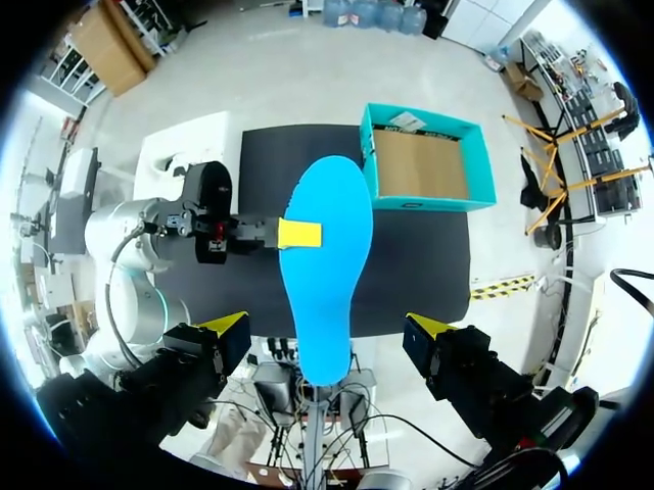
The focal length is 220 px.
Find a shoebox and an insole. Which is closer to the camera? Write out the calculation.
Shoebox: at (424, 164), depth ≈ 66.1 cm
Insole: at (325, 265), depth ≈ 20.9 cm
Comparison: 20.9 < 66.1
Answer: insole
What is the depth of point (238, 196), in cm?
65.5
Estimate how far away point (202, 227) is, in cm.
17.2
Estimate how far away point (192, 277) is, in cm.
64.6
